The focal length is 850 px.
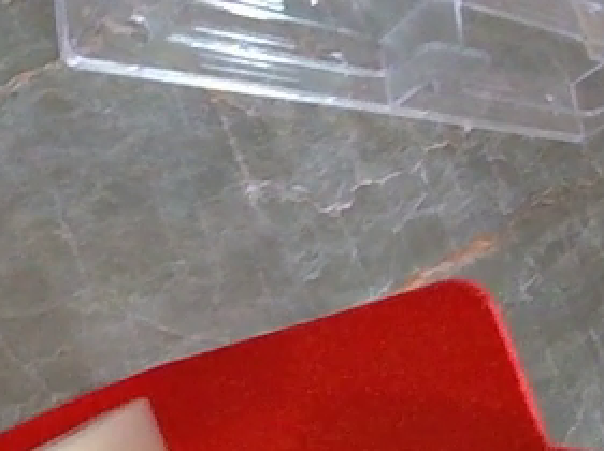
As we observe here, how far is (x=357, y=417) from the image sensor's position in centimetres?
13.8

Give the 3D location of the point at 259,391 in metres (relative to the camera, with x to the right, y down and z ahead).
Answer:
(-0.008, 0.030, 0.151)

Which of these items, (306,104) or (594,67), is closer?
(306,104)

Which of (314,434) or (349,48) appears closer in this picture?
(314,434)

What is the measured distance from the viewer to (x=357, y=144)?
0.234 m

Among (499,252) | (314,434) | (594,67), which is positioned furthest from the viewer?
(594,67)

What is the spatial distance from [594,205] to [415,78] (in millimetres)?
99

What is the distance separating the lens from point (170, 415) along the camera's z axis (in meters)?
0.167

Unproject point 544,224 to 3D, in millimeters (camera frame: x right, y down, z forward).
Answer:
(79, 0, 280)

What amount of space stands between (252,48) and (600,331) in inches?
6.07

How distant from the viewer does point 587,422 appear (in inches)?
10.57

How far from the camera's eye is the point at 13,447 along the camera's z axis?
0.501ft

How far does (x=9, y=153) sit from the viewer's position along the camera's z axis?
168 mm

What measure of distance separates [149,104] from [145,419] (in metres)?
0.071

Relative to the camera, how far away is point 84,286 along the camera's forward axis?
0.171 metres

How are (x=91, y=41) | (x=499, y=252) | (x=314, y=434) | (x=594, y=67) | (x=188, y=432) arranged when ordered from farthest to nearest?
1. (x=594, y=67)
2. (x=499, y=252)
3. (x=91, y=41)
4. (x=188, y=432)
5. (x=314, y=434)

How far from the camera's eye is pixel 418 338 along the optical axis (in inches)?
5.09

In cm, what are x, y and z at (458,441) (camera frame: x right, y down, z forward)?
(2.3, 3.2, 12.6)

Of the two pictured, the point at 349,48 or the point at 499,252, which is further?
the point at 499,252

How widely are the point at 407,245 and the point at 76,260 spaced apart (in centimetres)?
9.9

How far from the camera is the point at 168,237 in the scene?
0.187 metres

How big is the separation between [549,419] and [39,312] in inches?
6.30

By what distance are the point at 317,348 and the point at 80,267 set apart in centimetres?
5.8
